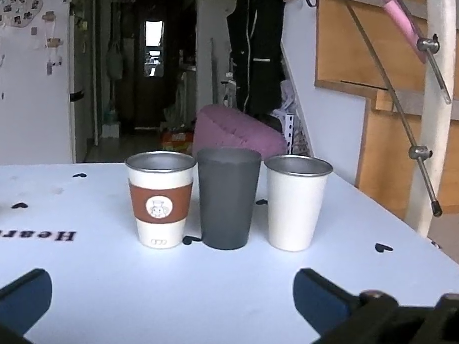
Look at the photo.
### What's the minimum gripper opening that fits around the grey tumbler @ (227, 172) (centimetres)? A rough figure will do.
6

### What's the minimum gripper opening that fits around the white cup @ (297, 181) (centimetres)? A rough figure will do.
6

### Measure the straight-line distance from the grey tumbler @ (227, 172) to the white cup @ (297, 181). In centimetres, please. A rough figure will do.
8

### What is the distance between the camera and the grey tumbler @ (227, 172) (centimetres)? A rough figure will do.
40

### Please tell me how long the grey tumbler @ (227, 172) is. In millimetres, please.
122

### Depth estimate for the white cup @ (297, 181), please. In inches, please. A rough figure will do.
15

